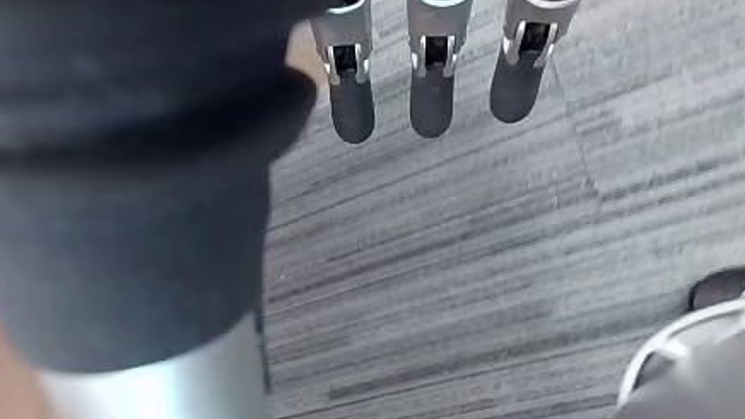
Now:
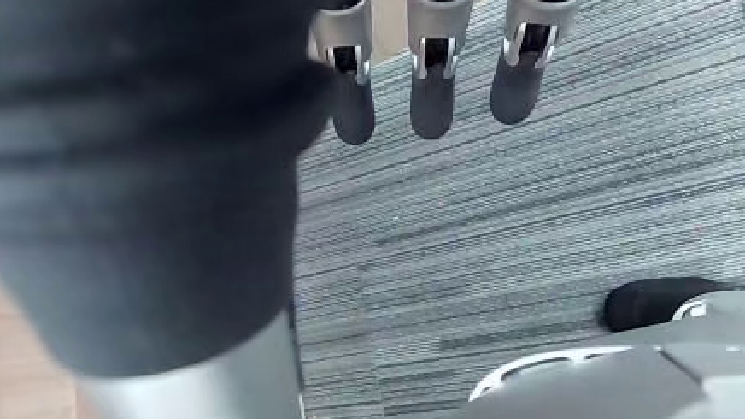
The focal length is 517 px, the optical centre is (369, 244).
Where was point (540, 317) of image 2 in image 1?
[412, 362]
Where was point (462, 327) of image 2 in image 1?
[346, 376]
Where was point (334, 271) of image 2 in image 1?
hidden
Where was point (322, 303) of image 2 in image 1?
hidden
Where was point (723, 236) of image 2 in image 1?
[556, 279]
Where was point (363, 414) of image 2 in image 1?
out of view
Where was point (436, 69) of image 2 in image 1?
on the gripper
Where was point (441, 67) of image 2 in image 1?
on the gripper
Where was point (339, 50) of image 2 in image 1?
on the gripper
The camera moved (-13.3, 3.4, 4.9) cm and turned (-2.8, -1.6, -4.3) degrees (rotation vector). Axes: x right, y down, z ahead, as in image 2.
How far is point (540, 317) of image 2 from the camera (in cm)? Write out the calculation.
Match in image 1: (412, 362)
Lens distortion: small
Without the rotation = (412, 362) rotated by (2.8, 1.6, 4.3) degrees = (418, 339)
Shift in x = 418 − 540 = -122 px
Pixels from centre = 418 − 369 = 49 px
Depth = (focal length × move right − pixels from centre × move ahead) ÷ shift = (517 × (-13.3) − 49 × 4.9) ÷ (-122) = (-6876.1 − 240.1) ÷ (-122) = -7116.2 ÷ (-122) = 58.3 cm
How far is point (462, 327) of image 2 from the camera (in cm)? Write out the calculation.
Match in image 1: (346, 376)
Lens distortion: small
Without the rotation = (346, 376) rotated by (2.8, 1.6, 4.3) degrees = (352, 348)
Shift in x = 352 − 462 = -110 px
Pixels from centre = 352 − 369 = -17 px
Depth = (focal length × move right − pixels from centre × move ahead) ÷ shift = (517 × (-13.3) − (-17) × 4.9) ÷ (-110) = (-6876.1 − (-83.3)) ÷ (-110) = -6792.8 ÷ (-110) = 61.8 cm
